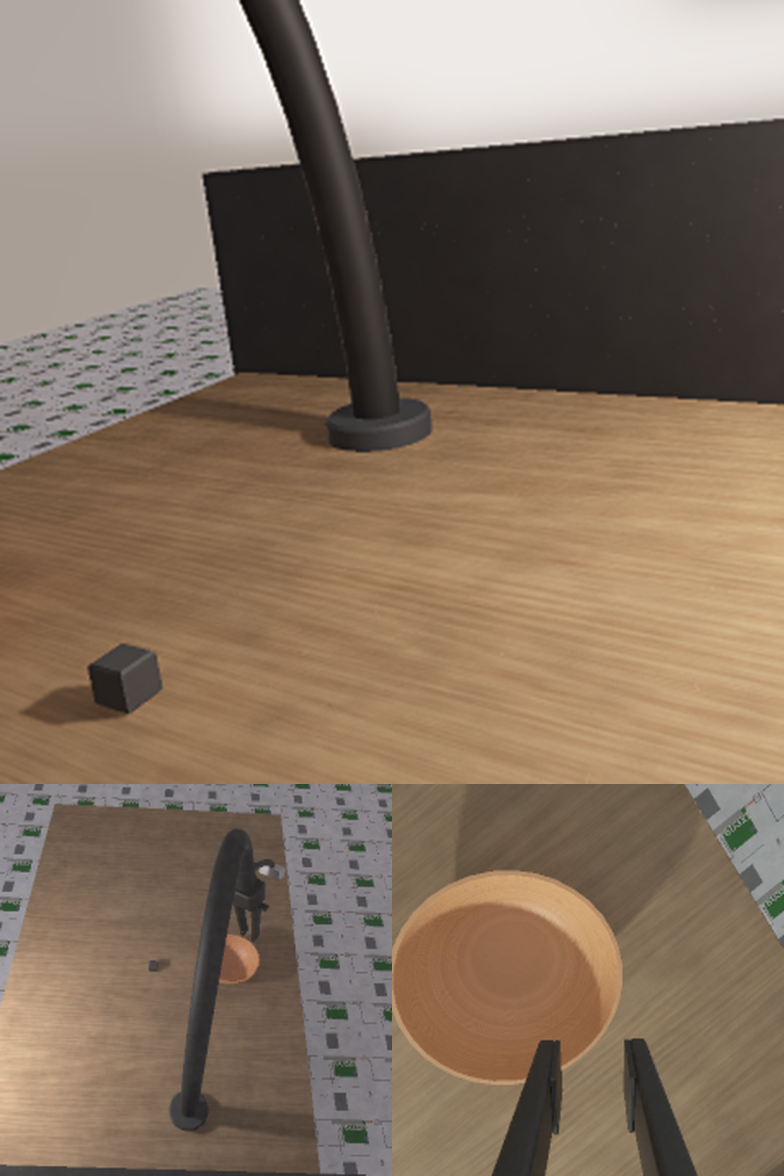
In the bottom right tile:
In the real scene, the point at [472, 980] and the bowl at pixel [504, 975] are separated by 2.5 centimeters, point to point.
A straight line from the point at [769, 1001] to the point at [459, 1123] would be 30.8 centimeters long.
As the crow flies, the point at [607, 784] to the point at [573, 884] is 8.0 centimeters.
